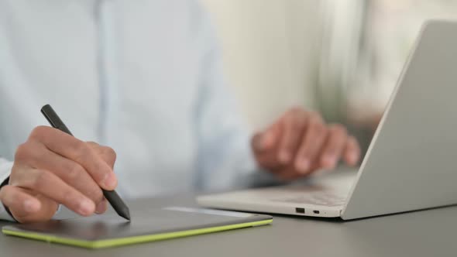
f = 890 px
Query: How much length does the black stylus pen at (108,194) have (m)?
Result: 0.130
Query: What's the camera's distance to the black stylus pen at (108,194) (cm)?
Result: 80.9
